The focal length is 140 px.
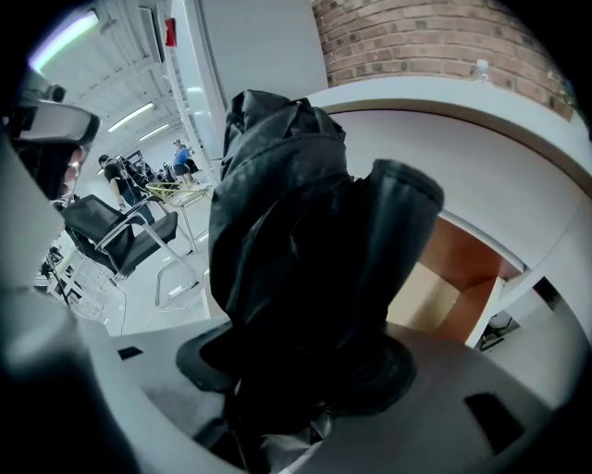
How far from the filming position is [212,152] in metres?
0.522

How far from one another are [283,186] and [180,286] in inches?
47.40

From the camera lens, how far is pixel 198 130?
1.825ft

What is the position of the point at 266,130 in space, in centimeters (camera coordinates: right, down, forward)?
(-1.5, -5.5, 5.9)

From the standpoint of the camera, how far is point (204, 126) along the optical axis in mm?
418

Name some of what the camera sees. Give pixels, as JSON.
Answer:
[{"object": "umbrella", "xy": [296, 214]}]

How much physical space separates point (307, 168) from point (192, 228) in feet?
5.839

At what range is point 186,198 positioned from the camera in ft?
2.826

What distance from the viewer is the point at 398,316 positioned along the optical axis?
0.176 m

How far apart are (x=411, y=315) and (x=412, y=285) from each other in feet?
0.157

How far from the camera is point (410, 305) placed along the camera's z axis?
6.78 inches

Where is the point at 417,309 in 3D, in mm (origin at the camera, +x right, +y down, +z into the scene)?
(190, 109, 164)

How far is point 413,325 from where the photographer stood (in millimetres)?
157

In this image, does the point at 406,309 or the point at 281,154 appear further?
the point at 406,309

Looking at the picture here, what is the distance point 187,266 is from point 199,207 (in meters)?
1.261

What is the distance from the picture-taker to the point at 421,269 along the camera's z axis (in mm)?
186
